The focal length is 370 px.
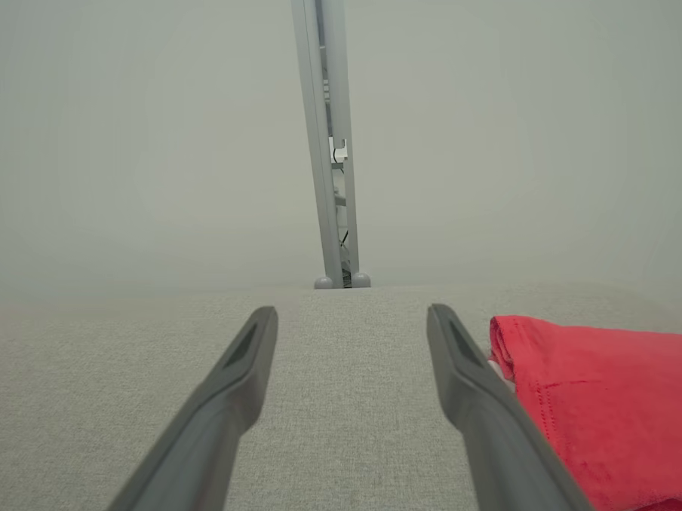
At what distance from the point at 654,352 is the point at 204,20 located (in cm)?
71.1

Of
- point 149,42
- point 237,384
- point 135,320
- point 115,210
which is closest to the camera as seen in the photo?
point 237,384

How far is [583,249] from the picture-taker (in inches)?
28.21

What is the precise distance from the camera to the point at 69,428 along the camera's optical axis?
273 millimetres

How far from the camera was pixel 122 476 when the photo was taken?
23.3 centimetres

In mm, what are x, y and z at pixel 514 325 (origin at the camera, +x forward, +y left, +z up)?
(275, -131, -53)

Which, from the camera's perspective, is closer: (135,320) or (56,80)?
(135,320)

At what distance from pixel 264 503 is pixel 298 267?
0.573 meters

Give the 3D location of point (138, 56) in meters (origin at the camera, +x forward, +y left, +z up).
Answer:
(0.626, 0.330, 0.324)

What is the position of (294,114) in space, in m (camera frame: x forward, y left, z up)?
(0.657, 0.080, 0.241)

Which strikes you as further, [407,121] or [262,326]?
[407,121]

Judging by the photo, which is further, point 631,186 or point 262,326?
point 631,186

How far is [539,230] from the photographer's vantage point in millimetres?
709

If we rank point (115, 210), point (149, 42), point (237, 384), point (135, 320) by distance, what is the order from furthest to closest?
point (115, 210), point (149, 42), point (135, 320), point (237, 384)

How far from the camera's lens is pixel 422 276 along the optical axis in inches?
30.11

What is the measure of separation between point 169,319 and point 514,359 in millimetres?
359

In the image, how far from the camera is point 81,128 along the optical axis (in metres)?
0.669

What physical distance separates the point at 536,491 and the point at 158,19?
0.756 meters

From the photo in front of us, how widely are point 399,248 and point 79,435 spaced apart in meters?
0.594

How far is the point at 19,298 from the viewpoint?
797mm

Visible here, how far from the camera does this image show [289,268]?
76.9 cm

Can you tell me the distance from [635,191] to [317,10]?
2.083 feet

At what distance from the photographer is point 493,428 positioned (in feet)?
0.218
